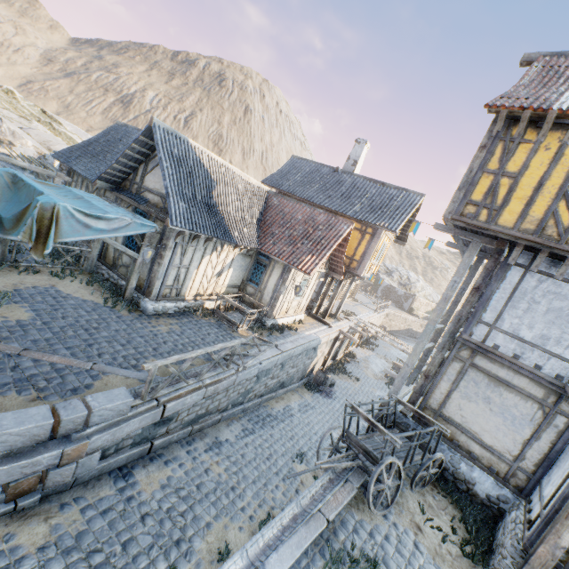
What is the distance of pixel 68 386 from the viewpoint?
603 centimetres

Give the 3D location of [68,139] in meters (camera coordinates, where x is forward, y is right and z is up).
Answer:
(26.11, -19.87, 13.34)

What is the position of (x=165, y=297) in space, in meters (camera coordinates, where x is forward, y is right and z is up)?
(11.05, -4.61, -0.50)

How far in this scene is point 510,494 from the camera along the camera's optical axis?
23.9ft

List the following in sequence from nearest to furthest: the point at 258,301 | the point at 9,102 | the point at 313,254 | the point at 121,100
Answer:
the point at 313,254
the point at 258,301
the point at 9,102
the point at 121,100

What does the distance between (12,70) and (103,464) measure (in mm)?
91368

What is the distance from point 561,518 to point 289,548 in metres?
4.76

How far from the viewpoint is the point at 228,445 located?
28.4 ft

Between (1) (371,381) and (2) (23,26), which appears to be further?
(2) (23,26)

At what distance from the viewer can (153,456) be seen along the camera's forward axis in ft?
22.7

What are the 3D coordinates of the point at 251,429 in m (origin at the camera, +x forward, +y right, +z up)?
(10.05, -1.18, -5.14)

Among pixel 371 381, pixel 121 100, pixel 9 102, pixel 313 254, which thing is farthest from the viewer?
pixel 121 100

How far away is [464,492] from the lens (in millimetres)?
7762

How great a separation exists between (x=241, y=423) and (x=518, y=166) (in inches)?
450

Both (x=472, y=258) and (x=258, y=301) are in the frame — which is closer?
(x=472, y=258)

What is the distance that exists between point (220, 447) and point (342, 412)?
9410mm

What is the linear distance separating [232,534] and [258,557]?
2.01m

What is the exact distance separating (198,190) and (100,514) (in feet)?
32.2

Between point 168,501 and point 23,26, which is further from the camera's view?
point 23,26

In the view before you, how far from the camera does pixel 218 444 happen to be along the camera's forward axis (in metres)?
8.46

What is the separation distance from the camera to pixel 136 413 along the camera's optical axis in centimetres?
602

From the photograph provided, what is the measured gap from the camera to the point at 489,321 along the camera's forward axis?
8008 mm

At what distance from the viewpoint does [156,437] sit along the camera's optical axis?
23.2ft
